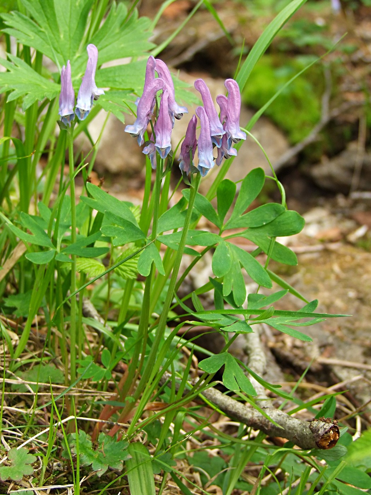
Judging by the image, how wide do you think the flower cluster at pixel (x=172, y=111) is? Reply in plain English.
I'd say 3.1 centimeters.
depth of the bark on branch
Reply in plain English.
About 21.9 centimeters.
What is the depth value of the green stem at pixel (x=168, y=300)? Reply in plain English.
19.6 centimeters or so.
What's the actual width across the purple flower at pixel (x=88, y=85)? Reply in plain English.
That'd be about 0.7 centimeters.
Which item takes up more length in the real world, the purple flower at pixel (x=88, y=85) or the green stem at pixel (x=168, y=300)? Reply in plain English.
It'd be the green stem.
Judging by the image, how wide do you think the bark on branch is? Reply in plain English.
Around 0.9 centimeters across.
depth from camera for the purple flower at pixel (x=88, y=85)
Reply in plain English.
About 19.8 centimeters.
